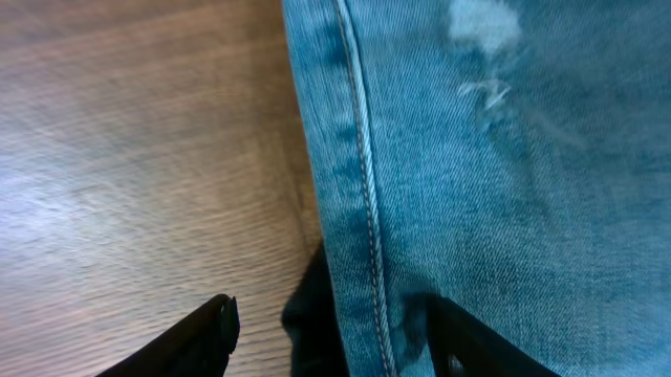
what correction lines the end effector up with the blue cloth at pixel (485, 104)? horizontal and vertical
Right 44 millimeters, then up 52 millimeters

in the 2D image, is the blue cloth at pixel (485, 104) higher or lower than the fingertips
Higher

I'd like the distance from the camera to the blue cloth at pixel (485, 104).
Approx. 97 millimeters

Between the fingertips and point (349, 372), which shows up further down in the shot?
Point (349, 372)

